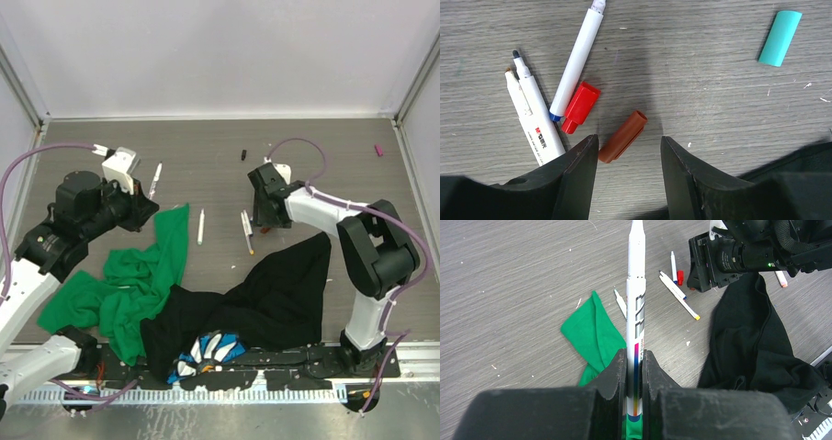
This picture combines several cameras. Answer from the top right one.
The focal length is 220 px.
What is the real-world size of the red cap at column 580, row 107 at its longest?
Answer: 0.034 m.
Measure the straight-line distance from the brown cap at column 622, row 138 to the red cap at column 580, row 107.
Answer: 0.034 m.
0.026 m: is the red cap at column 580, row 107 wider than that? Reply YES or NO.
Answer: NO.
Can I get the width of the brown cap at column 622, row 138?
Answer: 0.013 m.
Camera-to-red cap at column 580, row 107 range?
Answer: 0.136 m.
